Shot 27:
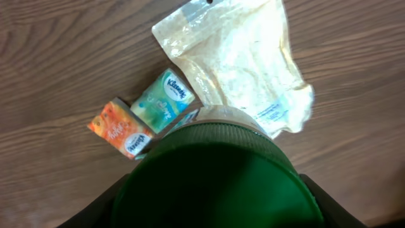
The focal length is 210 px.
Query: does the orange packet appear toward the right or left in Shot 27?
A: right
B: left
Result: B
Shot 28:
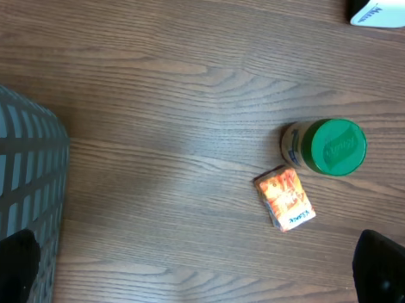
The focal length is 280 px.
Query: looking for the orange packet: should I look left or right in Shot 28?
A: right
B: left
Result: A
